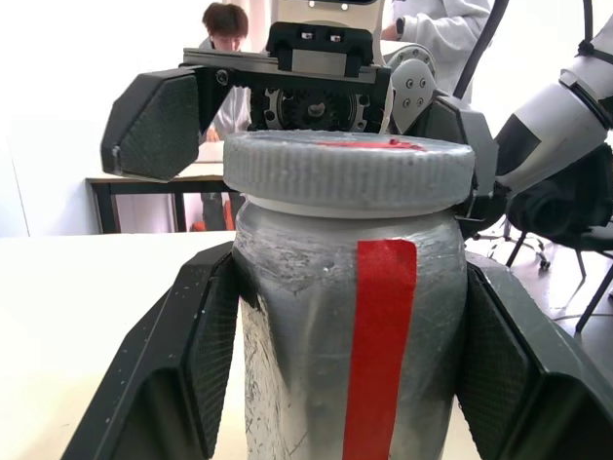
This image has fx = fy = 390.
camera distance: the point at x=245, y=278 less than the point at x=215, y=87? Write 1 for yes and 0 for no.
1
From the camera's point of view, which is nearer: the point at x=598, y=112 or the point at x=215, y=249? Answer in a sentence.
The point at x=215, y=249 is in front.
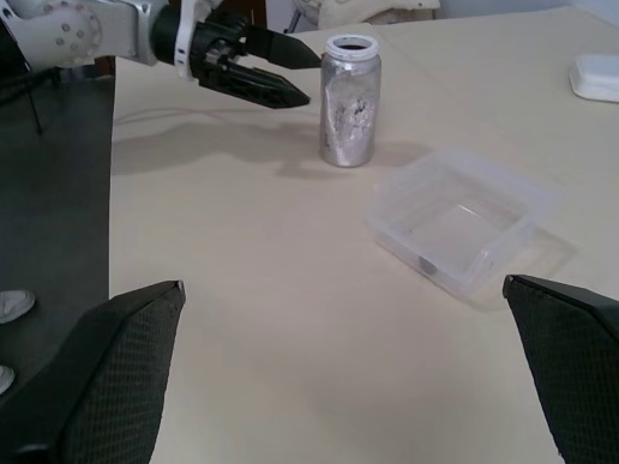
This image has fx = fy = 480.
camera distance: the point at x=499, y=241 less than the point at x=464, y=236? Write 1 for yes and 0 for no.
1
